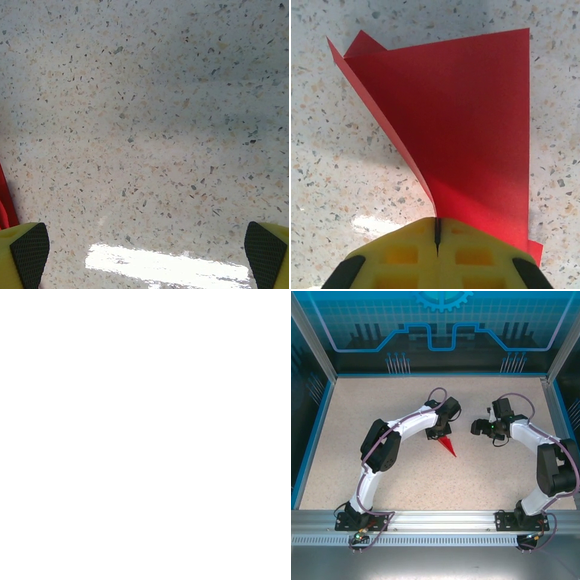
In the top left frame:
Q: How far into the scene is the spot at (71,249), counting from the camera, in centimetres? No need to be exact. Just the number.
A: 18
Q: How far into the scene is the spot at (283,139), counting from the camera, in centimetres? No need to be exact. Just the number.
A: 13
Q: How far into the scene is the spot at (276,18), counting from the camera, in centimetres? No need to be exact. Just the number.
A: 13
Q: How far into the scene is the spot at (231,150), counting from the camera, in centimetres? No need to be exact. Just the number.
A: 14
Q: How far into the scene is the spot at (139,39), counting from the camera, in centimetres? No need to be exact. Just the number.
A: 15
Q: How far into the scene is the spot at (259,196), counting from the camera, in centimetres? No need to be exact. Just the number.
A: 13
